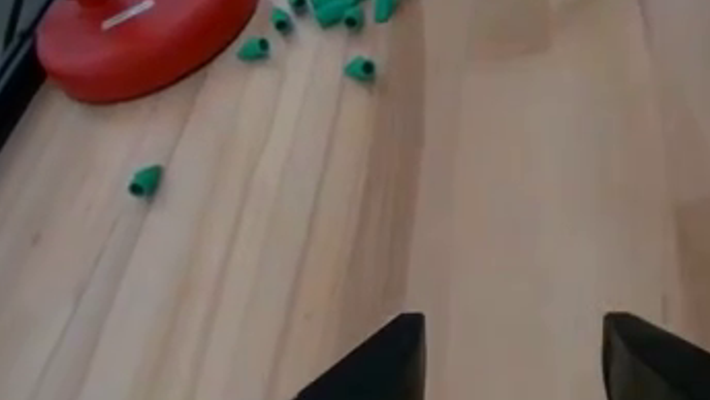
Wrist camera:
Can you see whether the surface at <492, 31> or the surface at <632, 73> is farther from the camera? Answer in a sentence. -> From the camera's viewpoint, the farther of the surface at <492, 31> and the surface at <632, 73> is the surface at <492, 31>.
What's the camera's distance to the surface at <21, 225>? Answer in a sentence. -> In this image, the depth of the surface at <21, 225> is roughly 39.6cm.
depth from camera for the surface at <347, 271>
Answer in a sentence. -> The z-distance from the camera to the surface at <347, 271> is 29.4cm.
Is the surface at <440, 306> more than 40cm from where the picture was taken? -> No.
